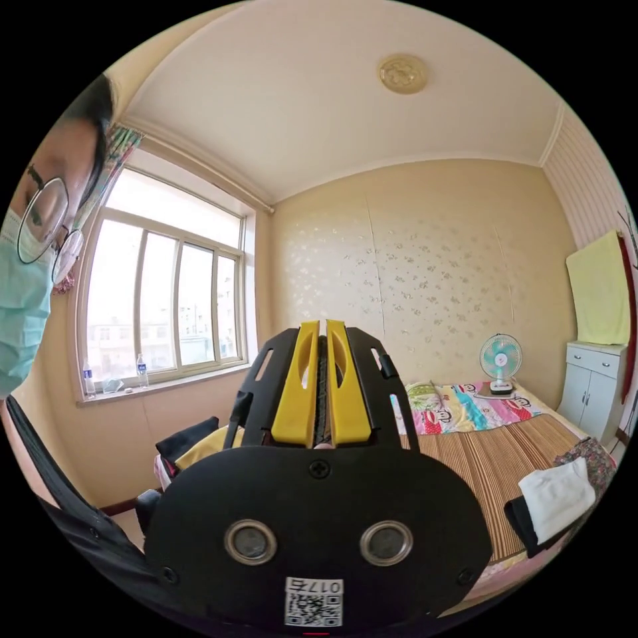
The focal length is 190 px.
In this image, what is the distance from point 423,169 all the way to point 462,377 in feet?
7.858

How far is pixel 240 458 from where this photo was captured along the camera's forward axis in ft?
0.149

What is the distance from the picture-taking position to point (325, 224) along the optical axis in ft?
7.077

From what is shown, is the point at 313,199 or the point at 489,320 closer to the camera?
the point at 489,320

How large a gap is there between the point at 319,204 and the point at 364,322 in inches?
65.41

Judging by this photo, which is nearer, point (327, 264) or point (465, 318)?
point (465, 318)

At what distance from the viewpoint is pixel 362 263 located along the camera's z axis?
1.986 meters

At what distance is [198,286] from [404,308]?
2.233 m

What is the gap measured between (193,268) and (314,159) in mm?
1947

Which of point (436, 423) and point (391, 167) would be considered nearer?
point (436, 423)

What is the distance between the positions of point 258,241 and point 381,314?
1.864 meters

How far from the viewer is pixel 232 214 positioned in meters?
2.253

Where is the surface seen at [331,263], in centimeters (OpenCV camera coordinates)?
(13.3, -73.4, 214.1)

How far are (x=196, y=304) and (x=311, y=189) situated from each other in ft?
7.009

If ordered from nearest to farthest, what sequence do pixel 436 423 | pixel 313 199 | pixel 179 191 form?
pixel 436 423 < pixel 179 191 < pixel 313 199

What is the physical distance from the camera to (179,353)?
1.507 meters

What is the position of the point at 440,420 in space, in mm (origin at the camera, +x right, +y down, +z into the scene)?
(837, 660, 1058)

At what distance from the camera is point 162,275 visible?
141.0 cm

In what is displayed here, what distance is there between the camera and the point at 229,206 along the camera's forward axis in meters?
2.113

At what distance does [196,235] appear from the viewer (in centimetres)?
172.8

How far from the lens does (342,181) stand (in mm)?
2041

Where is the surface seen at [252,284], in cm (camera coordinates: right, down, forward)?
(-88.0, -53.9, 230.4)

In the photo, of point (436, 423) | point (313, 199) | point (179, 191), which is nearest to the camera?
point (436, 423)
